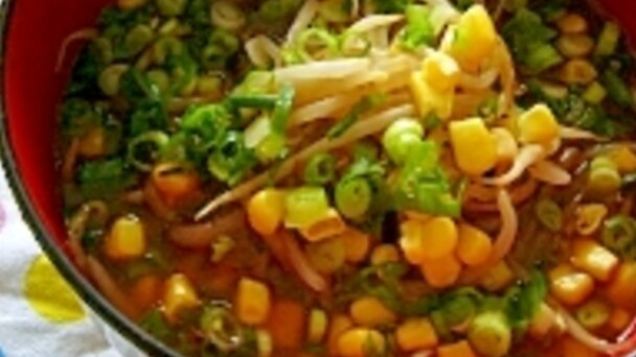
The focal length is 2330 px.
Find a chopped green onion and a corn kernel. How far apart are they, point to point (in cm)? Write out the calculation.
Chopped green onion: at (623, 236), depth: about 43.6 cm
Corn kernel: at (473, 39), depth: about 43.3 cm
Gap in the image plane: about 4.6 cm
Depth gap = 43.6 - 43.3 = 0.3 cm
Total distance = sqrt(gap in the image plane^2 + depth gap^2) = sqrt(4.6^2 + 0.3^2) = 4.6 cm
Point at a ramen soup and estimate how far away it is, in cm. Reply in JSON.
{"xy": [368, 162], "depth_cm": 42.3}
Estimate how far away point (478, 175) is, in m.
0.428
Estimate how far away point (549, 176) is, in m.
0.437
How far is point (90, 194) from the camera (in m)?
0.431
